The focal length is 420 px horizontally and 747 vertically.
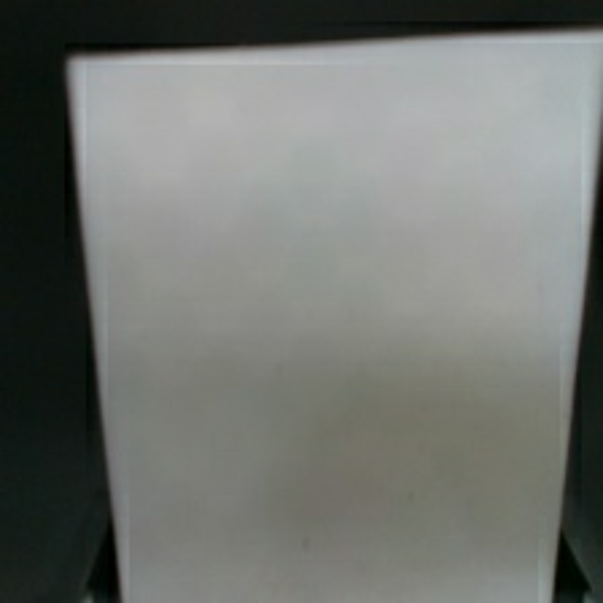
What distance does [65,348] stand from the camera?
8.0 centimetres

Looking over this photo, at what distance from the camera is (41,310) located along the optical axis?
0.08 metres

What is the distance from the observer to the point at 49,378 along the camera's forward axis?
8.1 centimetres

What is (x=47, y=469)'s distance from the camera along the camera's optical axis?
8.5 cm

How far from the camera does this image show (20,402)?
0.08 meters

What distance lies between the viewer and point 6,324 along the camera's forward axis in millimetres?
79

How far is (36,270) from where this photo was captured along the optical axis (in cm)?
7.8

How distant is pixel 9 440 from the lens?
8.3 centimetres

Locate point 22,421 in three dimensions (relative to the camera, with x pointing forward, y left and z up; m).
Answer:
(0.082, 0.055, -0.014)

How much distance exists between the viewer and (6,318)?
0.258 ft
